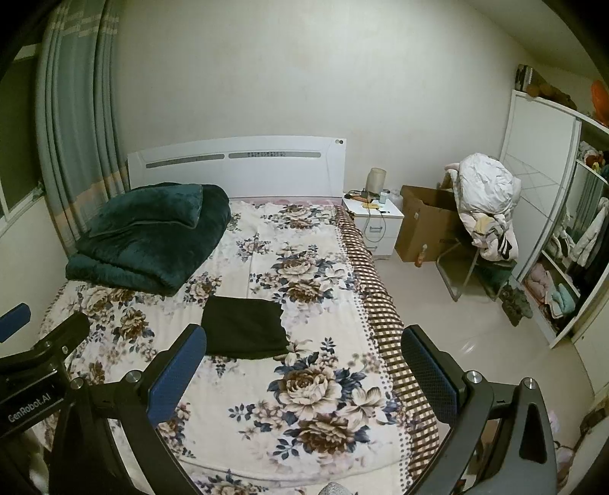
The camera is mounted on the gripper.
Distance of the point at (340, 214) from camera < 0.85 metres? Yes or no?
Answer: No.
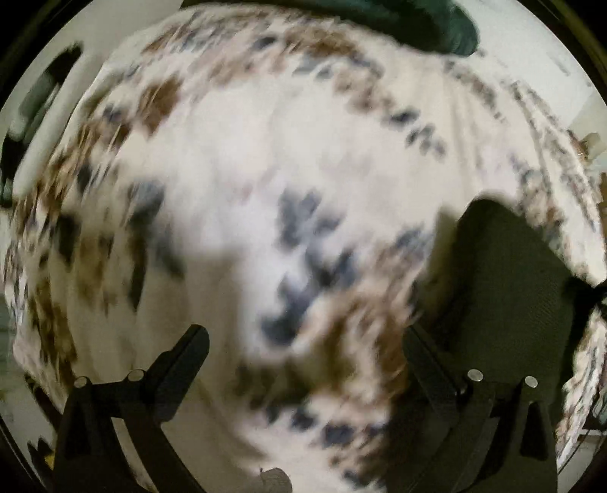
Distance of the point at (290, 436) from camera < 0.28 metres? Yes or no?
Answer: Yes.
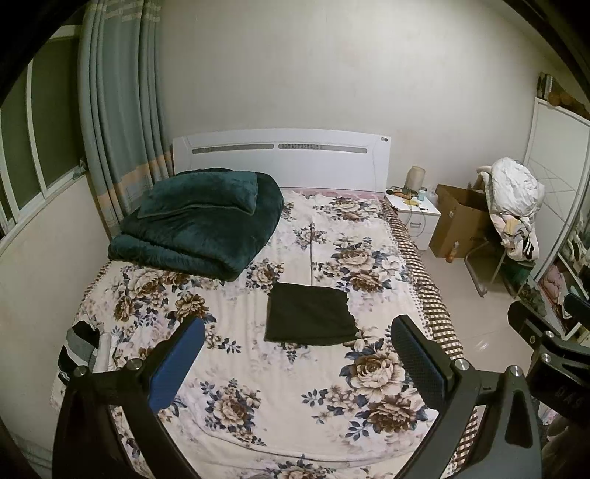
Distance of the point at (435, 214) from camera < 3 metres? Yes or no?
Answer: Yes.
